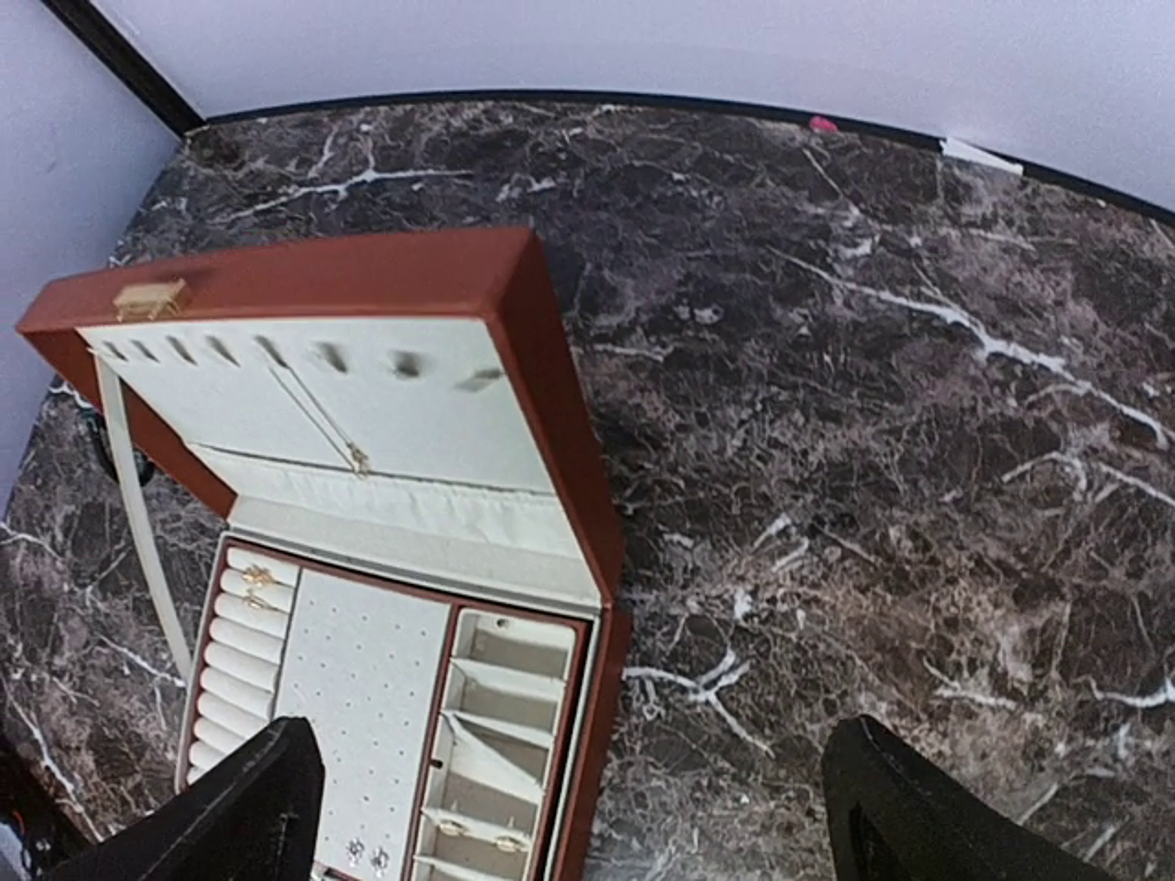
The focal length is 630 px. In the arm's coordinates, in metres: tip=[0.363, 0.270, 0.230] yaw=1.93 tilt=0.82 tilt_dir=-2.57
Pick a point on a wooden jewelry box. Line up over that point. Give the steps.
Wooden jewelry box: pixel (364, 399)
Going straight down, the gripper lands at: (674, 691)
Gap right in the image ~ -0.086 m
Gap up in the image ~ 0.100 m
Image right, in the arm's axes = (cos(yaw), sin(yaw)) = (cos(1.93), sin(1.93)) = (-0.352, 0.936)
Image up, in the arm's axes = (-sin(yaw), cos(yaw)) = (-0.936, -0.352)
Move = gap right * image right + gap up * image up = -0.086 * (-0.352, 0.936) + 0.100 * (-0.936, -0.352) = (-0.063, -0.116) m
New position = tip + move = (0.363, 0.270) + (-0.063, -0.116) = (0.300, 0.154) m
Length of the move = sqrt((-0.063)**2 + (-0.116)**2) = 0.132 m
Lined up before the move (within 0.02 m)? 0.132 >= 0.02, so no
